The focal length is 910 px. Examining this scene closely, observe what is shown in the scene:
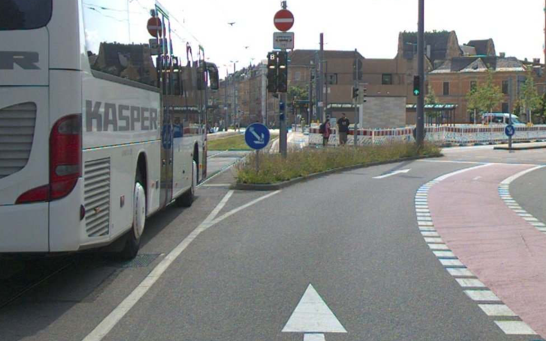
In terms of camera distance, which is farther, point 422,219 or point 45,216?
point 422,219

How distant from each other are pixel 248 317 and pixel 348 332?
0.90 m

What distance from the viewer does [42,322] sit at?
713 centimetres

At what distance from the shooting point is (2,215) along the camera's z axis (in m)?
7.14

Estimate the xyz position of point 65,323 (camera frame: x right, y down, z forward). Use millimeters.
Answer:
(-1563, 1104, 7078)

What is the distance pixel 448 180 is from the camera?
2435 cm

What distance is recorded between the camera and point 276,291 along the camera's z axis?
8.41m

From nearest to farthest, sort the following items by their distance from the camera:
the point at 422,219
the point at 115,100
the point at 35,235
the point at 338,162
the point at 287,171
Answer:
the point at 35,235 → the point at 115,100 → the point at 422,219 → the point at 287,171 → the point at 338,162

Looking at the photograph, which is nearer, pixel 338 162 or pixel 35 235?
pixel 35 235

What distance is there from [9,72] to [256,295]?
9.22 ft

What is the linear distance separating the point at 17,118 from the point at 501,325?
403 centimetres

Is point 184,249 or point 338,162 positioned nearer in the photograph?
point 184,249

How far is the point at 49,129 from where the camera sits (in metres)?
7.15

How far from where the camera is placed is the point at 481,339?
6.48 meters

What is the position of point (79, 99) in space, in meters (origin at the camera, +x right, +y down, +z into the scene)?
(-1.51, -0.53, 7.22)

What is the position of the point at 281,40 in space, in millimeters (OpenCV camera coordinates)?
(237, -3435, 24980)

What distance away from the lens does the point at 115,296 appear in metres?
8.08

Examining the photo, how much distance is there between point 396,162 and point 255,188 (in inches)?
538

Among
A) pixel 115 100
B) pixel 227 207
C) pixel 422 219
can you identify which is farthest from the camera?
pixel 227 207

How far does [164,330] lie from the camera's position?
267 inches

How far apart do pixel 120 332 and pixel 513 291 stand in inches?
148

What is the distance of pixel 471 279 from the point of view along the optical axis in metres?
9.19

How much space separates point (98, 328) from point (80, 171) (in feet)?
3.89
